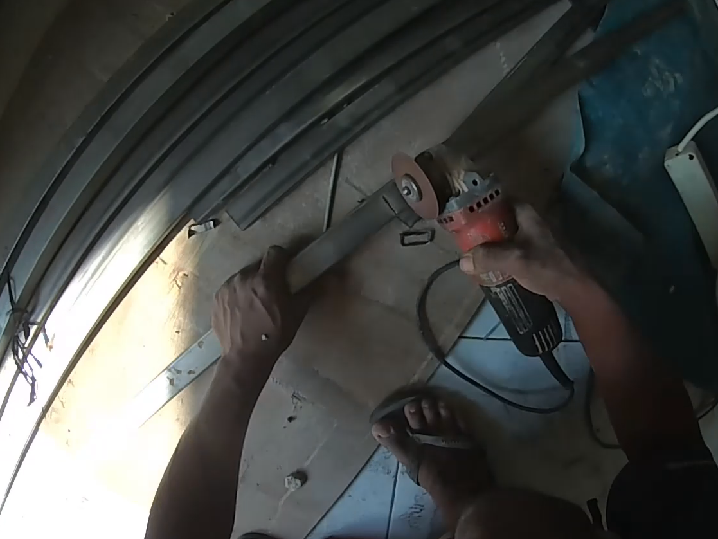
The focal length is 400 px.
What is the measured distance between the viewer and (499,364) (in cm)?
49.6

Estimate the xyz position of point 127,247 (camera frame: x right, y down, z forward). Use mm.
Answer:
(-274, -21, 407)

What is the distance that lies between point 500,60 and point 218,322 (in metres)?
0.457

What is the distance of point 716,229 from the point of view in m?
0.429

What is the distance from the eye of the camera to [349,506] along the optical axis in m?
0.520

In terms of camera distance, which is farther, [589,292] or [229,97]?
[229,97]

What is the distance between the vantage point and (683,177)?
0.425 metres

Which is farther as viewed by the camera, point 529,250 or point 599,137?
point 599,137

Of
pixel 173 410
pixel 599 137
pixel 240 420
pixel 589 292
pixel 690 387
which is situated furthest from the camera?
pixel 690 387

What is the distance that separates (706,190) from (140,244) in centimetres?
76.4

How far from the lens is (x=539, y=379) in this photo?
504 millimetres

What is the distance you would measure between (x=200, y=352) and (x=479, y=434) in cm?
37.5

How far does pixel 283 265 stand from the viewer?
1.355 feet

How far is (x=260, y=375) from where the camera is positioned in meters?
0.386

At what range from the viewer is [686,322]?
499 millimetres

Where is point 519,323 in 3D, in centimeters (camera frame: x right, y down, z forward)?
(16.1, 5.6, 37.7)

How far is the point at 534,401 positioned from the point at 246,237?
441 mm

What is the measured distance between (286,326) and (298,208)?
0.431ft

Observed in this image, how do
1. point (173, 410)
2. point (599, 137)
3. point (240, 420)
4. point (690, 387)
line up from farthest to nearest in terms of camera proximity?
point (690, 387) → point (173, 410) → point (599, 137) → point (240, 420)

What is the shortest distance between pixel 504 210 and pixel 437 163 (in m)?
0.078

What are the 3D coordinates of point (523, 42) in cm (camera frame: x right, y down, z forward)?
(20.5, -29.6, 42.0)

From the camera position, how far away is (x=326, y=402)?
479 mm

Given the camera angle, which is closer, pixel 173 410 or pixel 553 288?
pixel 553 288
